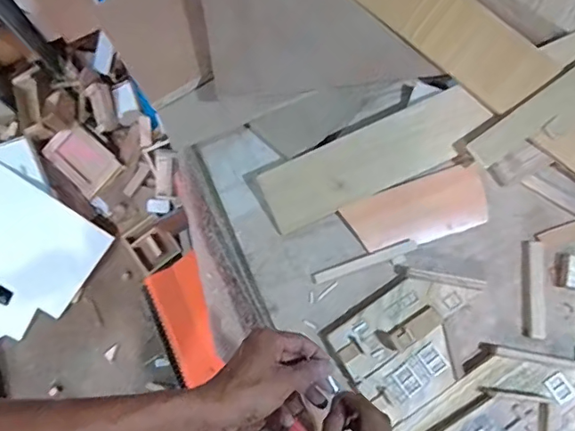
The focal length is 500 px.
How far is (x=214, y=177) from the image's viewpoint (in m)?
0.68

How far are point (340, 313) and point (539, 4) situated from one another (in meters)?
0.50

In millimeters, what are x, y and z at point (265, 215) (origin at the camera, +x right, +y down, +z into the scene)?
(-29, 1, 667)

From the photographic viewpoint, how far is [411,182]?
0.67 m

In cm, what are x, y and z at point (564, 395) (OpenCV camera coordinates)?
(32.8, 21.4, 59.2)

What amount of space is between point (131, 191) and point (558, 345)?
3.730ft

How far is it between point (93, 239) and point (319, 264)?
0.94 m

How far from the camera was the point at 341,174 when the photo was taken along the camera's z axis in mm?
660

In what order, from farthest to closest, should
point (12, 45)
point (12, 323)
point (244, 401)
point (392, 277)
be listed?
point (12, 45)
point (12, 323)
point (392, 277)
point (244, 401)

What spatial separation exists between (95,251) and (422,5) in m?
1.08

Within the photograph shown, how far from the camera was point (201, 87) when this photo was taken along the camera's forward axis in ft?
2.22

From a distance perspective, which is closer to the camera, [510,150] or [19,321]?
[510,150]

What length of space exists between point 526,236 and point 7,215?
129.7 centimetres

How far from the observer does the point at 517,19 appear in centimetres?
69.4

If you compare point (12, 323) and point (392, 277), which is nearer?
point (392, 277)

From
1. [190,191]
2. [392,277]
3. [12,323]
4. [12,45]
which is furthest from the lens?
[12,45]

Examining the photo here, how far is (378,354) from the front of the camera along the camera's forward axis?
608 millimetres

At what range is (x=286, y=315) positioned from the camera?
2.098 feet

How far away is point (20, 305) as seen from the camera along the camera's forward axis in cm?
135.6

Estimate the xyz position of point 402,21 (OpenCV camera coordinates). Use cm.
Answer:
(15.1, -25.4, 66.9)

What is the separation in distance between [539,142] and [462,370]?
316 mm

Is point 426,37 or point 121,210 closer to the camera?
point 426,37

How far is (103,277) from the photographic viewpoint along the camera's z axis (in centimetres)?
138.1
